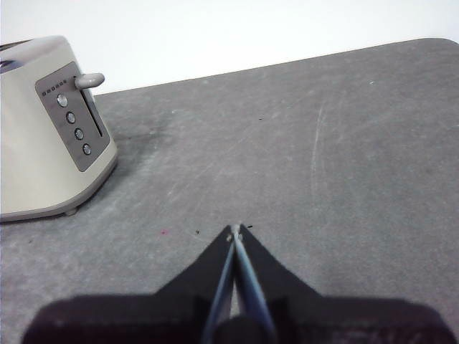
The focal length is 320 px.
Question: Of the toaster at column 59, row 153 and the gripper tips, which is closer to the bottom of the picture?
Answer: The gripper tips

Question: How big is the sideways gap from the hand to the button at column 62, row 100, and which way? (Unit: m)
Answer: 0.190 m left

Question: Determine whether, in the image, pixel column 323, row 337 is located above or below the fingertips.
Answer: Below

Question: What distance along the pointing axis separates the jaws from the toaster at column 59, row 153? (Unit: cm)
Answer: About 23.1 cm

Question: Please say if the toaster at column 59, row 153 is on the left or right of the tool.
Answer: Left

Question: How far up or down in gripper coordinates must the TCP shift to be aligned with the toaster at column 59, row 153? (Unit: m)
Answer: 0.038 m down

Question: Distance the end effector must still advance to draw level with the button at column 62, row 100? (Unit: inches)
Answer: About 10.1 in

